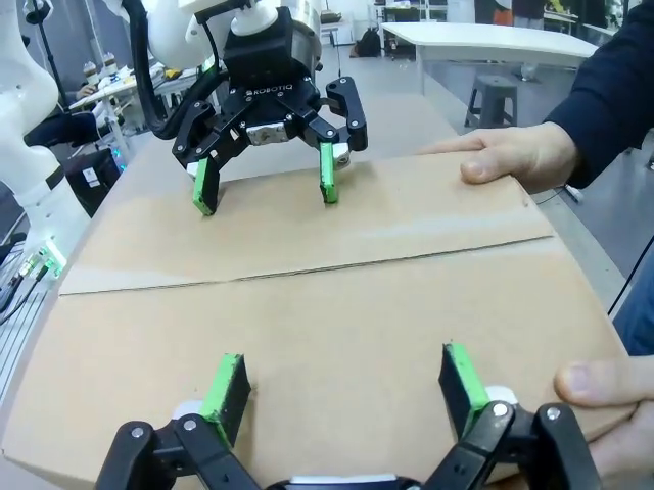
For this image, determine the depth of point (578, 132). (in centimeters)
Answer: 26 cm.
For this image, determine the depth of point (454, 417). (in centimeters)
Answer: 11 cm.
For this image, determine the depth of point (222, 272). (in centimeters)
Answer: 20 cm.
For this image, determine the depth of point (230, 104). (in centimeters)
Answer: 27 cm.
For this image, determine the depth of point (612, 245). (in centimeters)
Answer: 129 cm.
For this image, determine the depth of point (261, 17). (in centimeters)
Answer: 23 cm.
